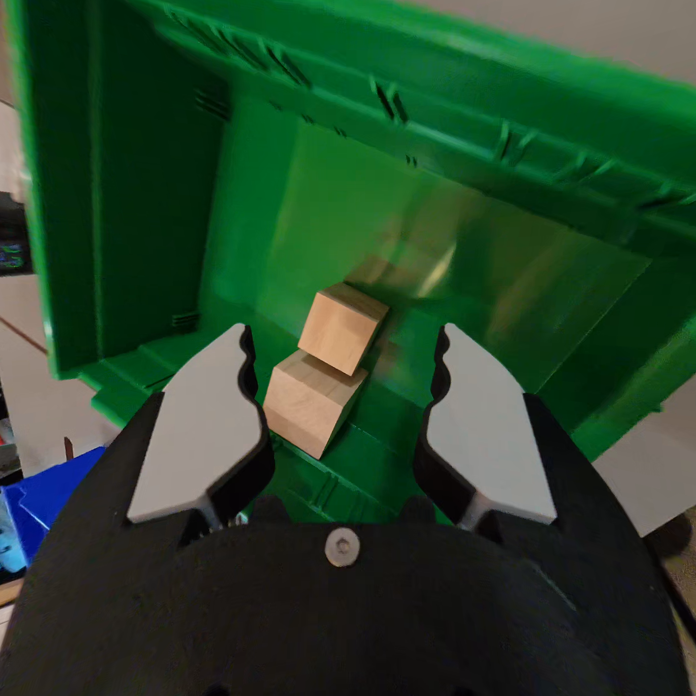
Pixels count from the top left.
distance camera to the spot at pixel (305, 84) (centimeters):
12.5
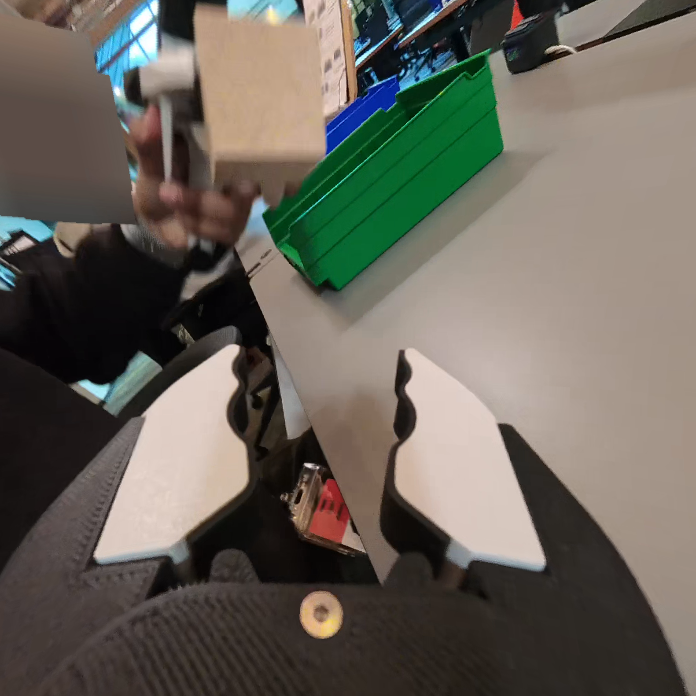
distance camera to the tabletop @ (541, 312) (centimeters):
25.2
